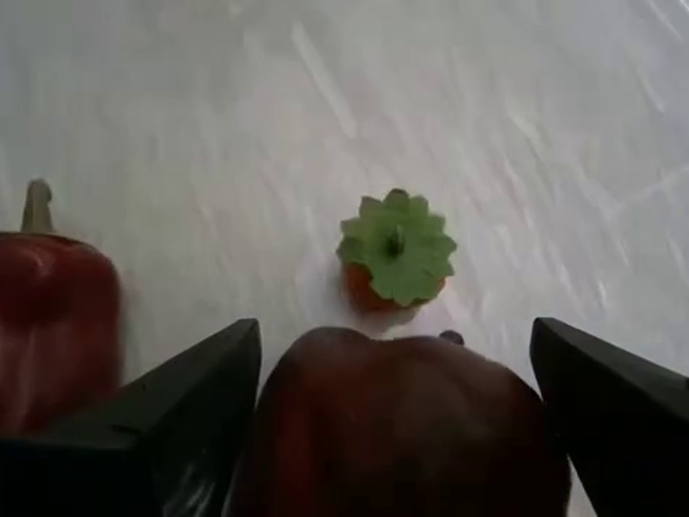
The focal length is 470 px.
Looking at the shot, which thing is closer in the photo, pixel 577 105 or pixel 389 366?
pixel 389 366

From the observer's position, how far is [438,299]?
147mm

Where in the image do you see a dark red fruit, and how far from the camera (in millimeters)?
[398,422], 80 millimeters

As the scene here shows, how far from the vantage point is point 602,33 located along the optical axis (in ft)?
0.578

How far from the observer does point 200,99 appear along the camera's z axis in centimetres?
16.7

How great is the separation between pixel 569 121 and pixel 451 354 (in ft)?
0.379

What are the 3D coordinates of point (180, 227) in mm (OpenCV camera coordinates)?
(-53, -10, 153)

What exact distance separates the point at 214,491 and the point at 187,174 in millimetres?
108

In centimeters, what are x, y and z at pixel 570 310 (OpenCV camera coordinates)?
(7.2, 1.7, 14.6)

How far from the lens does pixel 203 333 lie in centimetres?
14.4

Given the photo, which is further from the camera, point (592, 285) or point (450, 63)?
point (450, 63)

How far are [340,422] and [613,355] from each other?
0.051 m

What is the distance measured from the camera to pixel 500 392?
0.087 metres

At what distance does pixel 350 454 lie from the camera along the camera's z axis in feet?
0.260

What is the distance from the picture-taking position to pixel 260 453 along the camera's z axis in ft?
0.291

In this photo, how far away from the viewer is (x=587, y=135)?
164 millimetres

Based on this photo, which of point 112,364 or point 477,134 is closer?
point 112,364

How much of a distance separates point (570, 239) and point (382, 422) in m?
0.105

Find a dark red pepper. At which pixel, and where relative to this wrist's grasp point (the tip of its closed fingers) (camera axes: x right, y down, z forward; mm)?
(25, 338), offset (-87, -1, 0)
